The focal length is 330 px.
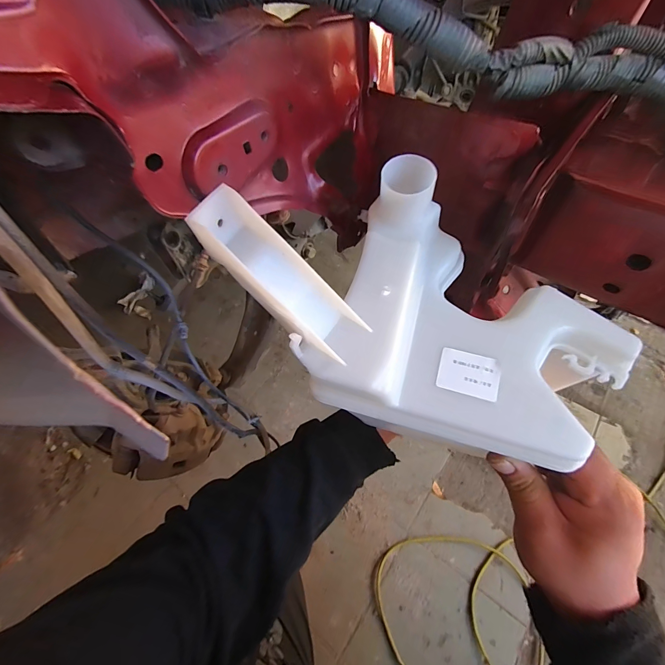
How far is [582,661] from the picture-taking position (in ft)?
0.747

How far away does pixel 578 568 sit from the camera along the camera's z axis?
0.736 ft

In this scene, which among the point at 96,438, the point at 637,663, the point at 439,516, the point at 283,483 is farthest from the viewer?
the point at 439,516

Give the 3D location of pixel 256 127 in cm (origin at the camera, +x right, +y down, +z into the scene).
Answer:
(-4.8, -13.0, 21.1)

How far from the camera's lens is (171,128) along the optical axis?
0.597ft

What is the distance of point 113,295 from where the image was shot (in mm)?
1311

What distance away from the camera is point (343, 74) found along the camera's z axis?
9.95 inches

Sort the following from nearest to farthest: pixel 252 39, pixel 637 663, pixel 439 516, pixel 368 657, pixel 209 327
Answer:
1. pixel 252 39
2. pixel 637 663
3. pixel 368 657
4. pixel 439 516
5. pixel 209 327

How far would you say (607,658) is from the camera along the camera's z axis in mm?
217

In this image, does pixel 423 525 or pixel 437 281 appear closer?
pixel 437 281

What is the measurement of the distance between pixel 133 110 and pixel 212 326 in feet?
3.953

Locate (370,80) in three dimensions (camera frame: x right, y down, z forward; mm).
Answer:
(31, -204, 271)

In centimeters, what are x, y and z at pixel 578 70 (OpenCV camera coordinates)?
(14.9, -15.9, 20.3)

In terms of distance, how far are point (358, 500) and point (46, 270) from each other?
36.40 inches

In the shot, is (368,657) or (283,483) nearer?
(283,483)

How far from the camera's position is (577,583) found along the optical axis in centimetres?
22.5

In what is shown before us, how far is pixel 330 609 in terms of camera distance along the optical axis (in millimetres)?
786

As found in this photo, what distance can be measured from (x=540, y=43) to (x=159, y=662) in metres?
0.487

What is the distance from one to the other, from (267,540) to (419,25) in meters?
0.422

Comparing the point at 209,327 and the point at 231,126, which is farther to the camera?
the point at 209,327

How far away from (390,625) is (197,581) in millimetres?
692

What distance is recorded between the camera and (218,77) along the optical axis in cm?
18.5

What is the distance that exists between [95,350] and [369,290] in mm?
172
